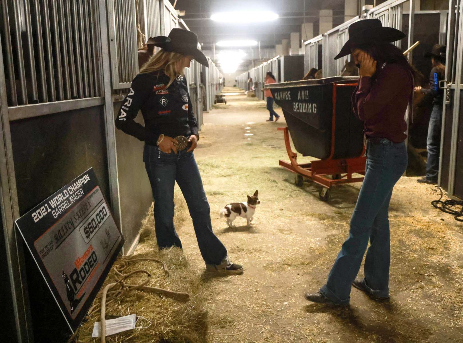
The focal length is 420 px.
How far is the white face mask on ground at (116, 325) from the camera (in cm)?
196.8
